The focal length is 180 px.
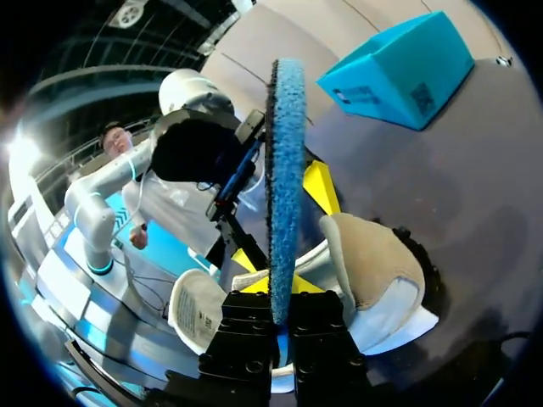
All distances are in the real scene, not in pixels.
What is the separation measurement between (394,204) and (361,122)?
0.284 metres

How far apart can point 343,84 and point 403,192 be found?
28.5 centimetres

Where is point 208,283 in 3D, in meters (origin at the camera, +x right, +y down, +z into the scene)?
(-0.061, 0.060, 0.126)

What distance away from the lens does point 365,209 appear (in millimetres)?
229

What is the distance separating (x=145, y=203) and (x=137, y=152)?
411mm

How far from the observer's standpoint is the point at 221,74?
53.53 inches

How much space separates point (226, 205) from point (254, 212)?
0.438m

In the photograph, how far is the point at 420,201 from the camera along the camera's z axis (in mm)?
160

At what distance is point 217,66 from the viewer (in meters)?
1.298

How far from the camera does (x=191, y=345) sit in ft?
0.238

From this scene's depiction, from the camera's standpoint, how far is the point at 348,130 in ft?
1.348

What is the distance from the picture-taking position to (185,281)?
0.346 ft

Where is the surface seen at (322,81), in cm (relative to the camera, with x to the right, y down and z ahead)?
(10.9, -35.0, 39.5)

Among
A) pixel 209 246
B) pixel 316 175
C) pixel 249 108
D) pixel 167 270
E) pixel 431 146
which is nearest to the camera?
pixel 316 175

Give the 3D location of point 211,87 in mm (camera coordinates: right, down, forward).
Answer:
(-96, -163, 186)

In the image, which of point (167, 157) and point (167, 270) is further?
point (167, 270)

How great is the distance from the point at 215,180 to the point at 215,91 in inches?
4.76

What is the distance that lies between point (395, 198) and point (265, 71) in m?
1.729

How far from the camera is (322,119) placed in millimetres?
645

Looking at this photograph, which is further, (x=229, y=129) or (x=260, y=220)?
(x=260, y=220)

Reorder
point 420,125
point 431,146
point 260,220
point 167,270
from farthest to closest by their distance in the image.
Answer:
point 167,270 → point 260,220 → point 420,125 → point 431,146

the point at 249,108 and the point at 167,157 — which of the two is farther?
the point at 249,108

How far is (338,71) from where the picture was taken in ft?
0.891
